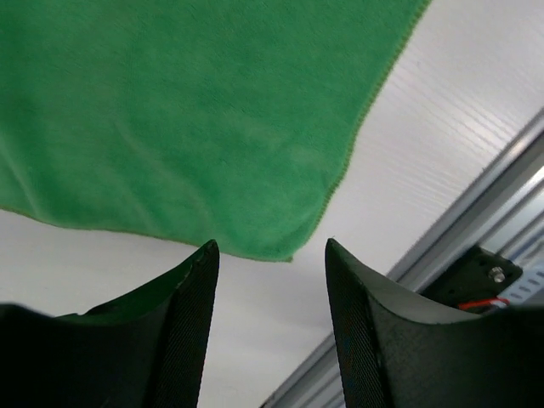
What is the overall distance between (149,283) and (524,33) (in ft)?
0.83

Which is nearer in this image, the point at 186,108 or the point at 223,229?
the point at 186,108

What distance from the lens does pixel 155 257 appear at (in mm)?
266

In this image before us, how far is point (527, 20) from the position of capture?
0.20 metres

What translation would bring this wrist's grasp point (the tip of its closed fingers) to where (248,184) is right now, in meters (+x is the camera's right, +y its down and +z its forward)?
(-0.015, -0.030, 0.084)

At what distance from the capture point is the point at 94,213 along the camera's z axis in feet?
0.77

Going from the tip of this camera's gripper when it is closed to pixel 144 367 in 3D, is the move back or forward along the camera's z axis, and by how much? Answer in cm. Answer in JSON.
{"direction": "back", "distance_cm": 8.3}

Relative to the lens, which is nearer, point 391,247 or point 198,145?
point 198,145

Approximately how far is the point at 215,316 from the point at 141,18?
0.25 meters

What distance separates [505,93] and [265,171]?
6.74 inches

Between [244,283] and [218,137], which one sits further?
[244,283]

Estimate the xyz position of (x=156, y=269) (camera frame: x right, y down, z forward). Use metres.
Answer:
(-0.096, 0.055, 0.273)

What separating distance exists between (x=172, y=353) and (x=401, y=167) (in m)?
0.21

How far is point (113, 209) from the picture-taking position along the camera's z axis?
0.23 meters

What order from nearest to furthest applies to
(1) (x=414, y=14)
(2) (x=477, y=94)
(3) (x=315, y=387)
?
(1) (x=414, y=14), (2) (x=477, y=94), (3) (x=315, y=387)

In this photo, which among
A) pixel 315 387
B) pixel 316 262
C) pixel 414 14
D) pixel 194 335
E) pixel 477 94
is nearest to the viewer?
pixel 194 335

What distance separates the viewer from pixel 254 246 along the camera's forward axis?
0.878 ft

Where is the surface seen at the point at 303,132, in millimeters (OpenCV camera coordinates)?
(20, -46, 217)

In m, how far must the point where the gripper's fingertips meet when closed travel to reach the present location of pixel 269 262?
0.14

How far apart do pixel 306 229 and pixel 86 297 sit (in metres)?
0.20

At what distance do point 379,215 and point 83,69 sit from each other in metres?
0.23

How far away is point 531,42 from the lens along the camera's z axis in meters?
0.21

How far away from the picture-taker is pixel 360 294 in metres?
0.09

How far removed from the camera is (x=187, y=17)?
173 millimetres

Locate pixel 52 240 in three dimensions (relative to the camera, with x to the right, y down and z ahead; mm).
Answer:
(-165, 29, 246)

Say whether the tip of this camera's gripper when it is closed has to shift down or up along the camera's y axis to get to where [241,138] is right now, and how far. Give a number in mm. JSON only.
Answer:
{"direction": "up", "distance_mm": 59}

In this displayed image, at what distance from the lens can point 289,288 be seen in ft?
1.00
